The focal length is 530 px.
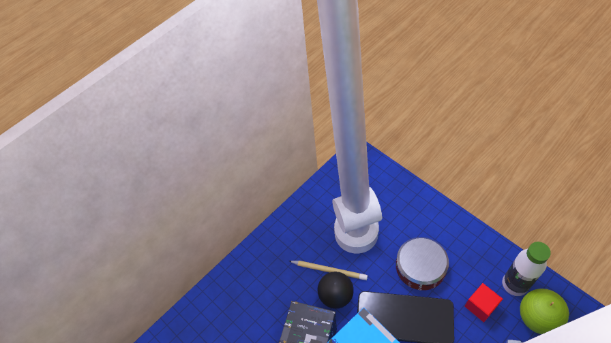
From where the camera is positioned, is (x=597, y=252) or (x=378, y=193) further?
(x=597, y=252)

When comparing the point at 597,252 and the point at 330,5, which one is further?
the point at 597,252

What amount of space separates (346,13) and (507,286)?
0.542m

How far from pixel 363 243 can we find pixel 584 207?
3.878 ft

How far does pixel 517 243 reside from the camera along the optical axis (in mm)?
1699

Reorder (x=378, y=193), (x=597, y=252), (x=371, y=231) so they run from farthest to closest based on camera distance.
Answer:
(x=597, y=252) > (x=378, y=193) > (x=371, y=231)

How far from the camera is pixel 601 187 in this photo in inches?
70.24

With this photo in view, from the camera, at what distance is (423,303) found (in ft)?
2.837

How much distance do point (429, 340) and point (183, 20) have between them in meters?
0.610

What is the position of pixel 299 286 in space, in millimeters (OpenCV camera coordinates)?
(-11, 196, 905)

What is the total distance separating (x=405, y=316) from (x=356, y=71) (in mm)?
428

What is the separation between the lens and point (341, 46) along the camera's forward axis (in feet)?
1.989

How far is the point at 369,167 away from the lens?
40.23 inches

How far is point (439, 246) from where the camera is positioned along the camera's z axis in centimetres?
88.8

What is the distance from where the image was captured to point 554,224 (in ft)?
5.656

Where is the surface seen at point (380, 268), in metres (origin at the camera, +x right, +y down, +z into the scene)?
(0.128, 0.167, 0.911)

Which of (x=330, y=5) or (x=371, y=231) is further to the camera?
(x=371, y=231)

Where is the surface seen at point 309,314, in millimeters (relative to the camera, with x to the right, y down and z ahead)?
(7, 210, 780)

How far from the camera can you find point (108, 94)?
0.714 meters

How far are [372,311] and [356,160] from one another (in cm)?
27.1

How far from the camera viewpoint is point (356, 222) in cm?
84.5

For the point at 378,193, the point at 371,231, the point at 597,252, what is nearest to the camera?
the point at 371,231

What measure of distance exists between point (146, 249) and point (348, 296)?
0.399m
